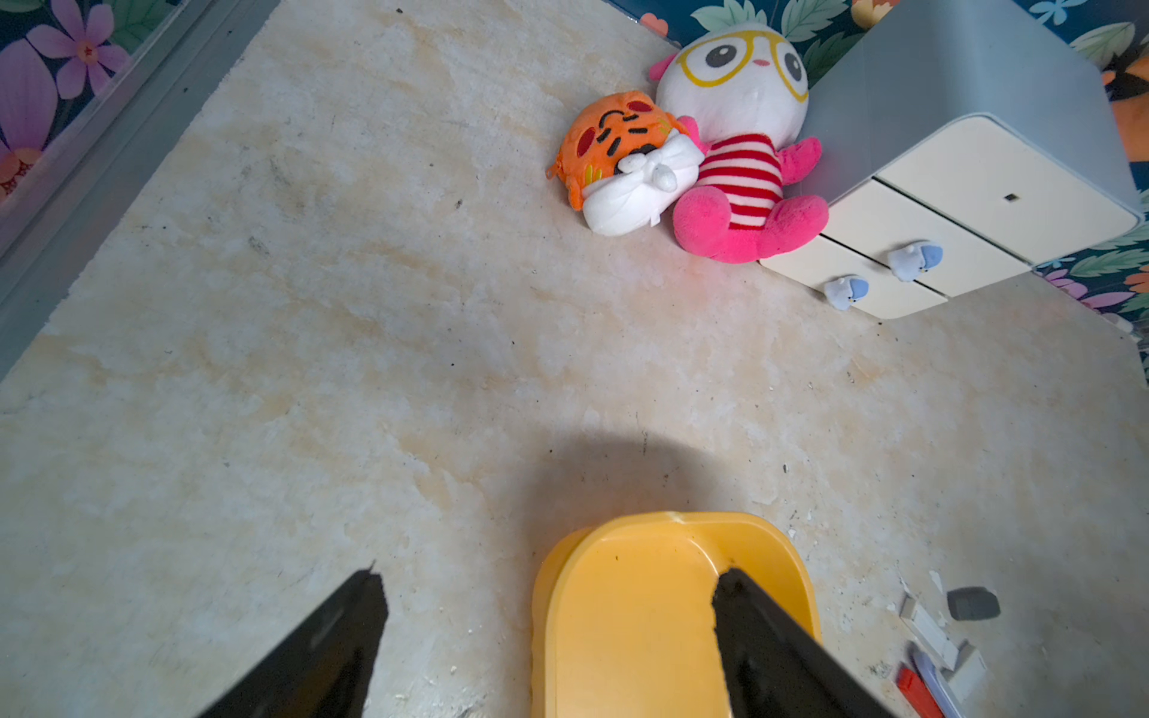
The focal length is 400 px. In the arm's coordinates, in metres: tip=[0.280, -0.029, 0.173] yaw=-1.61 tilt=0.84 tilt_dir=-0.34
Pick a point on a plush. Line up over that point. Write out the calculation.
Plush: pixel (628, 160)
Where the gripper would land: (471, 537)
Offset right in the picture ≈ 0.082 m
Offset up in the picture ≈ 0.226 m
Picture right, in the arm's axes = (cos(yaw), sin(yaw)) = (cos(-1.61), sin(-1.61)) = (-0.039, -0.999)
Picture up, in the arm's axes = (-sin(yaw), cos(yaw)) = (0.999, -0.039)
Move = offset right · picture right + offset up · picture up = 0.082 · (-0.039, -0.999) + 0.226 · (0.999, -0.039) = (0.223, -0.091) m
Goal = tip + move = (0.280, -0.029) + (0.223, -0.091) = (0.503, -0.120) m
Distance to move = √(0.223² + (-0.091)²) = 0.241 m
Already lined up (within 0.02 m)? 0.241 ≥ 0.02, so no
